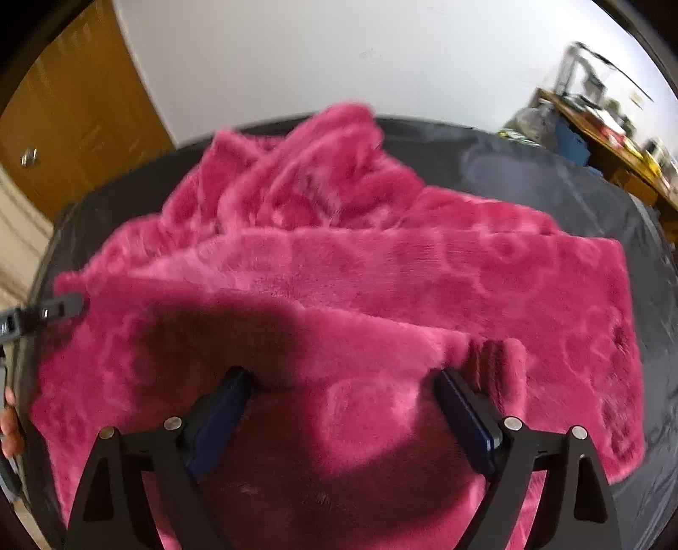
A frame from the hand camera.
Between point (551, 390) and point (422, 87), the greater distance from the camera belongs to point (422, 87).
The camera sees point (393, 460) at a depth of 3.5in.
Looking at point (443, 234) and point (177, 434), what sits nearer the lens is point (177, 434).
